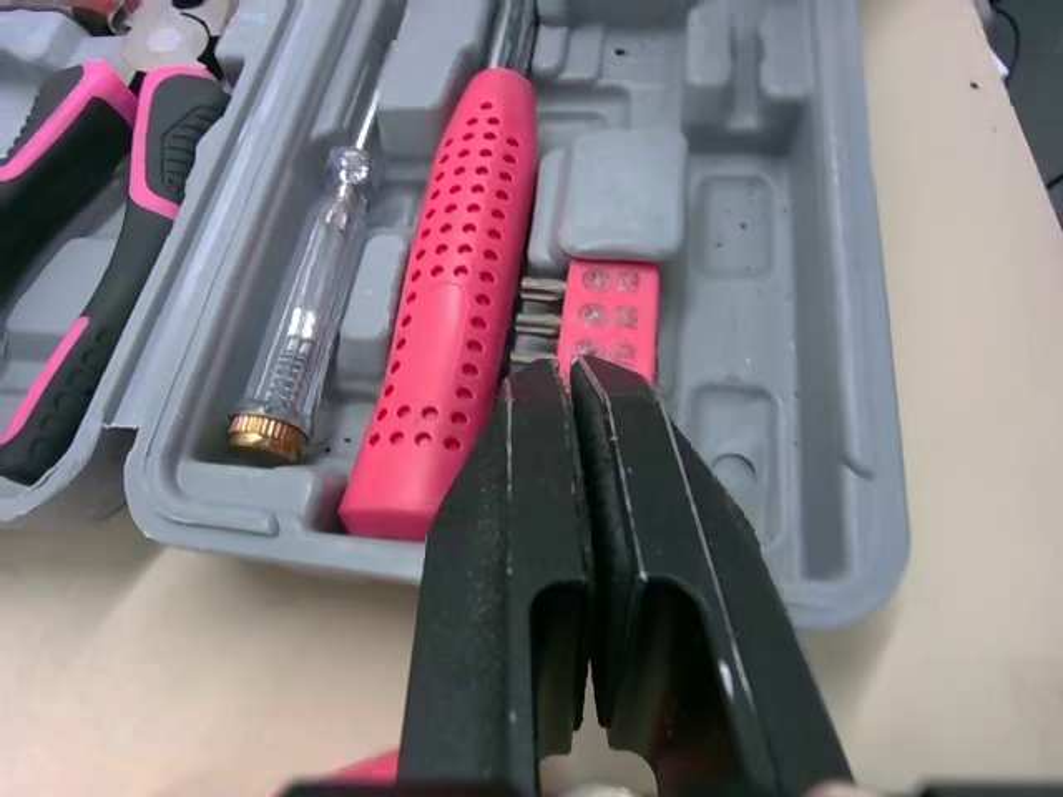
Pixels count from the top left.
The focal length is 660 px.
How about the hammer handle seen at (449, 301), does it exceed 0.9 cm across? yep
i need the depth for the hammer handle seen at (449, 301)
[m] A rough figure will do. roughly 0.12 m
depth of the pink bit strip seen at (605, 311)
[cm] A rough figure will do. roughly 11 cm
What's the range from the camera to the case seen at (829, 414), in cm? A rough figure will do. roughly 10 cm
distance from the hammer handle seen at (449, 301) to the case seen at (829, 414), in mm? roughly 66 mm
